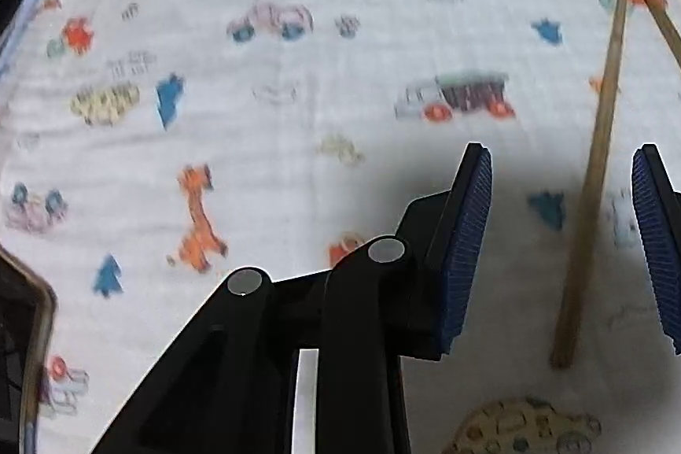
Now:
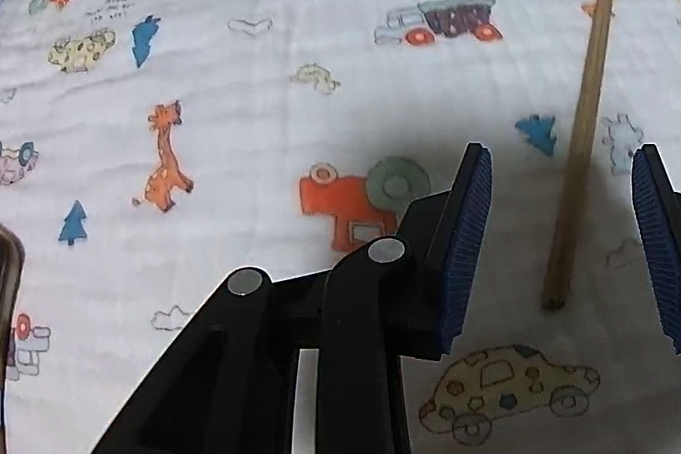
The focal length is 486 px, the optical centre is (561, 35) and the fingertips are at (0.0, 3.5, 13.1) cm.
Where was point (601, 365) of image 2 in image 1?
[603, 415]
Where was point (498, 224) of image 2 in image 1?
[511, 288]
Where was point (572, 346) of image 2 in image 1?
[577, 399]
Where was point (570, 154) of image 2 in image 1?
[577, 226]
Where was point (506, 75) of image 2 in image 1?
[519, 152]
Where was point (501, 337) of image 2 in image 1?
[515, 390]
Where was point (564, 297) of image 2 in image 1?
[570, 356]
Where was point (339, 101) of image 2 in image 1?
[364, 174]
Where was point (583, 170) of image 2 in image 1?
[589, 240]
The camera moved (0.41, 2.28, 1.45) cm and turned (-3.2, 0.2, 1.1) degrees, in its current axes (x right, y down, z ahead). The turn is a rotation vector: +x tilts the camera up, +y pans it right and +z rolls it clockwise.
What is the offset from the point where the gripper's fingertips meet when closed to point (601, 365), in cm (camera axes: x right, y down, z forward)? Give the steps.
Match in image 1: (603, 415)
Lens distortion: too large to triangulate
Depth: about 11.8 cm
Right of the camera: about 1.2 cm
Down from the camera: about 9.7 cm
Offset = (right, down, depth) - fingertips = (1.2, 9.7, 11.8) - (0.0, 3.5, 13.1) = (1.2, 6.2, -1.3) cm
Between the fingers? no
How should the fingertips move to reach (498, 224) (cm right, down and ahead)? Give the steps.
Match in image 1: (511, 288)
Lens distortion: too large to triangulate
Depth: about 14.7 cm
Right of the camera: about -2.0 cm
Down from the camera: about 6.1 cm
Offset = (right, down, depth) - fingertips = (-2.0, 6.1, 14.7) - (0.0, 3.5, 13.1) = (-2.0, 2.6, 1.6) cm
Between the fingers? no
